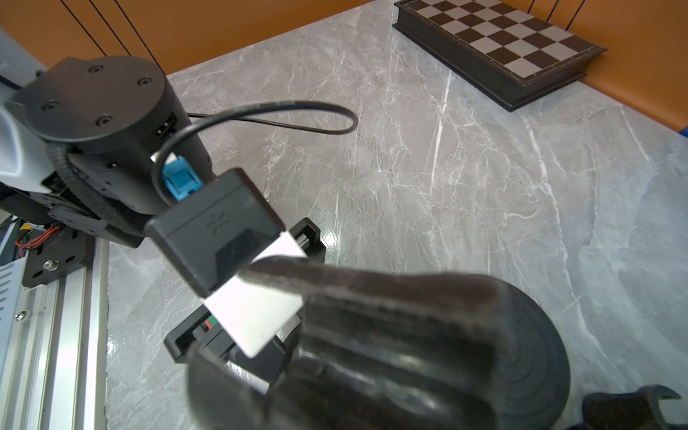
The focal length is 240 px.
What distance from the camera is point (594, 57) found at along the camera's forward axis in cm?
35.8

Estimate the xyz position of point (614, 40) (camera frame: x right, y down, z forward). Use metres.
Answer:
(0.405, -0.230, 0.351)

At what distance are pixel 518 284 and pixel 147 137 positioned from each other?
0.310m

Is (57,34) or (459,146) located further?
(57,34)

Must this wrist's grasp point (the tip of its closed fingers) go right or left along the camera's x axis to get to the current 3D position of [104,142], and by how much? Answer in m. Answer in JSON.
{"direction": "left", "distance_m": 0.101}

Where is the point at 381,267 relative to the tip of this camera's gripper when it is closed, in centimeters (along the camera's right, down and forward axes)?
(4.6, 0.6, 15.9)

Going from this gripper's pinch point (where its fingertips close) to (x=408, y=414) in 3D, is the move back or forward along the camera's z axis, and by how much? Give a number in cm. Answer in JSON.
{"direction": "back", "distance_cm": 4.0}

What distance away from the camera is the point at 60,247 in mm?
291

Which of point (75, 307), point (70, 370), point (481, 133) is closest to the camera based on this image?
point (70, 370)

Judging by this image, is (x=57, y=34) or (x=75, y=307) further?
(x=57, y=34)

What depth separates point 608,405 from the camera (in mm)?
168

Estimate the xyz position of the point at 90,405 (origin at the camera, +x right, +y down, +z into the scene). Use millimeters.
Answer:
(-220, 164, 216)

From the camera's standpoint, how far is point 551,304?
22.4 cm

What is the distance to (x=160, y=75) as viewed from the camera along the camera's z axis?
124 millimetres

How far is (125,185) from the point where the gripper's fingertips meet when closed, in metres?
0.130

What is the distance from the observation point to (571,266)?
0.785 feet

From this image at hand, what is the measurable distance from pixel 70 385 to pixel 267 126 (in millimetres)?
350

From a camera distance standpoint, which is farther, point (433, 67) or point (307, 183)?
point (433, 67)

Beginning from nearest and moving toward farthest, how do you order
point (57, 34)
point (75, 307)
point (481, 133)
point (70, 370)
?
1. point (70, 370)
2. point (75, 307)
3. point (481, 133)
4. point (57, 34)

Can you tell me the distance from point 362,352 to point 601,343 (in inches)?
10.76

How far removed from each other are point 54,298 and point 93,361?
0.100 m

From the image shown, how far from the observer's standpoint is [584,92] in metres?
0.362

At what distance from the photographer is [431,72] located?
0.421m

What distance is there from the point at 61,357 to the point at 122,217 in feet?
0.647

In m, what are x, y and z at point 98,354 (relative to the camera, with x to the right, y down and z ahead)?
(-0.235, 0.133, 0.238)

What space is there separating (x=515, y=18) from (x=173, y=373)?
0.666 metres

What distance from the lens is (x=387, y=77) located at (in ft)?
1.391
